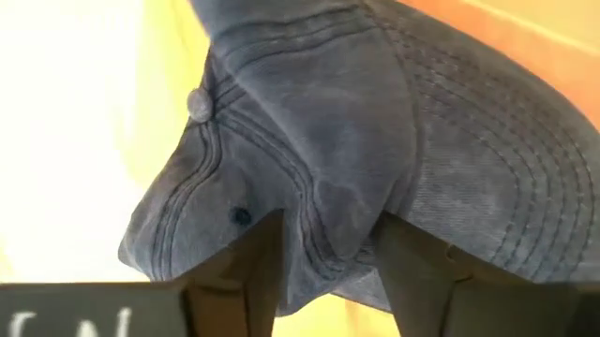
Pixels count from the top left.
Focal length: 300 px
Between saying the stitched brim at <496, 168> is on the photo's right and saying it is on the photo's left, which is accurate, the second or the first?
The first.
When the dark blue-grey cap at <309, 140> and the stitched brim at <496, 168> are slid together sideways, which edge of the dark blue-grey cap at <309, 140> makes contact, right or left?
Right.
